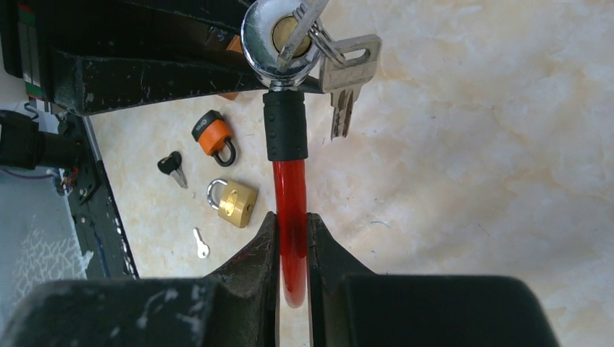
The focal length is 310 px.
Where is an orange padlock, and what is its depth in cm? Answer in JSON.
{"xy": [211, 133], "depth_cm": 39.2}
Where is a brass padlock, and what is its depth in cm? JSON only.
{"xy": [235, 206], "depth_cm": 36.6}
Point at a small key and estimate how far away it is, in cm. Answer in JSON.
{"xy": [344, 79], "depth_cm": 12.1}
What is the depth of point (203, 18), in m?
0.124
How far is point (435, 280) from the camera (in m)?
0.034
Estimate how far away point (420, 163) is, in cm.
28.3
